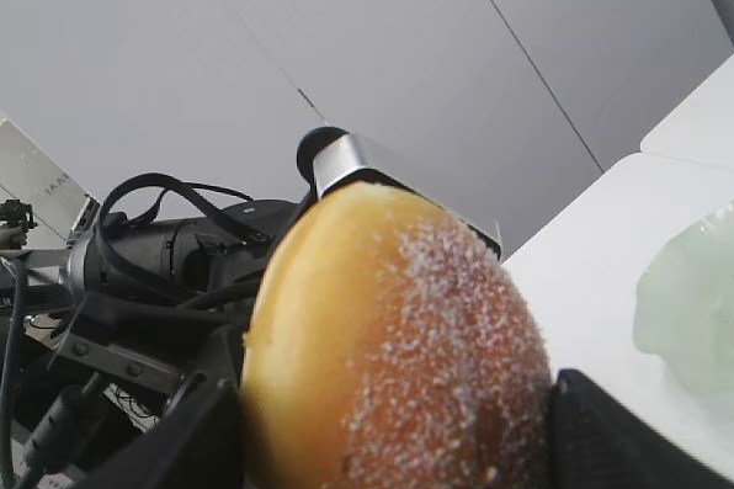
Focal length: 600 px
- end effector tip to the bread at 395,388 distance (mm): 21
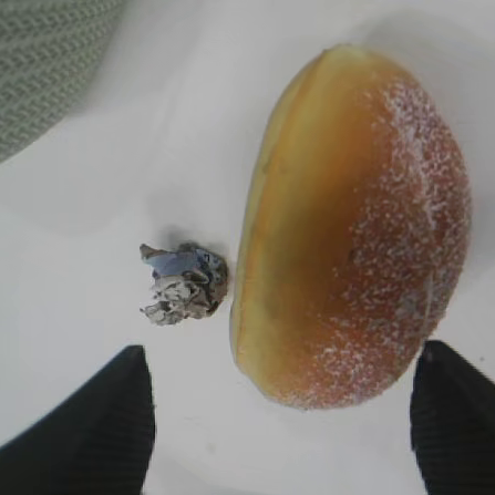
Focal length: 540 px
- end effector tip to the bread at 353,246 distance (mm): 32
